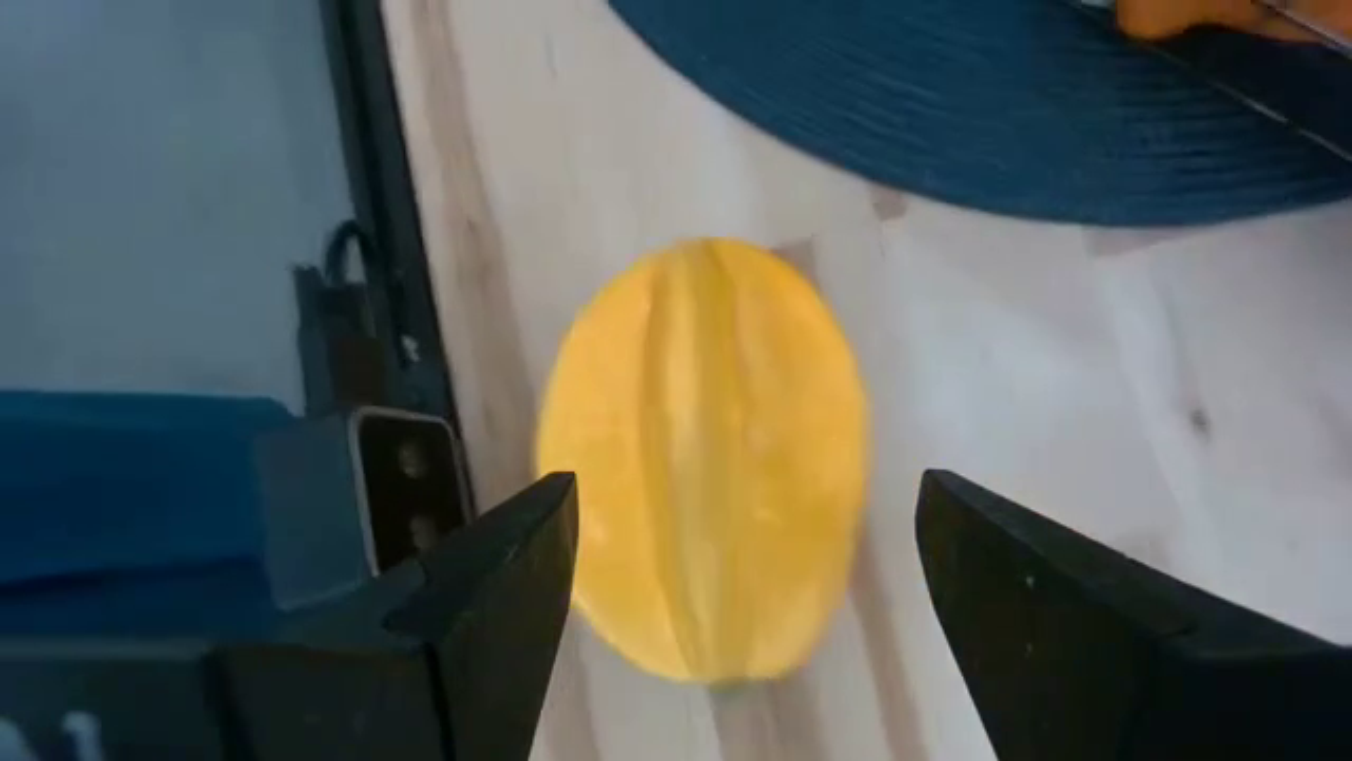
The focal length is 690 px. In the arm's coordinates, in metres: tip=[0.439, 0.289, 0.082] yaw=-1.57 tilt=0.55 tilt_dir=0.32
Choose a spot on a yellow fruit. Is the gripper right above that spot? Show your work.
Yellow fruit: at (704, 457)
Going straight down, the gripper lands at: (762, 497)
Gap right in the image ~ -0.011 m
Gap up in the image ~ 0.007 m
Image right, in the arm's axes = (cos(yaw), sin(yaw)) = (cos(-1.57), sin(-1.57)) = (0.001, -1.000)
Image up, in the arm's axes = (-sin(yaw), cos(yaw)) = (1.000, 0.001)
Move = gap right * image right + gap up * image up = -0.011 * (0.001, -1.000) + 0.007 * (1.000, 0.001) = (0.007, 0.011) m
Goal = tip + move = (0.439, 0.289) + (0.007, 0.011) = (0.446, 0.300) m
Distance to move = sqrt(0.007**2 + 0.011**2) = 0.013 m
Lined up (within 0.02 m)? 0.013 < 0.02, so yes
